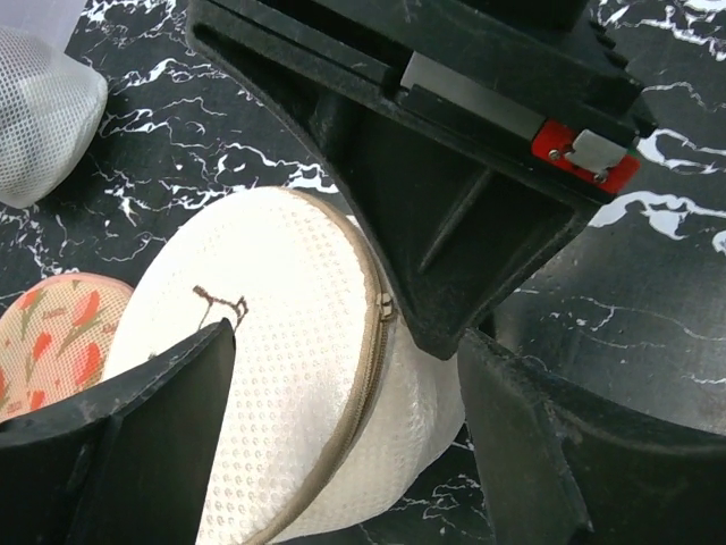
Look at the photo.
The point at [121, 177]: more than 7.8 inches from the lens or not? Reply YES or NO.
YES
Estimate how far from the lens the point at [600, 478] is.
Around 2.5 inches
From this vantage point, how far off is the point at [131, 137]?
Around 18.1 inches
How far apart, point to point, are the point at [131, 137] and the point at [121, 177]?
Around 1.6 inches
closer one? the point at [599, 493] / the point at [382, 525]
The point at [599, 493]
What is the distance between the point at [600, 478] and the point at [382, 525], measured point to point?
Around 9.6 inches
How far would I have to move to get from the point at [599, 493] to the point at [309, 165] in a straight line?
Around 12.9 inches
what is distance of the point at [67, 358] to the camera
Around 13.4 inches
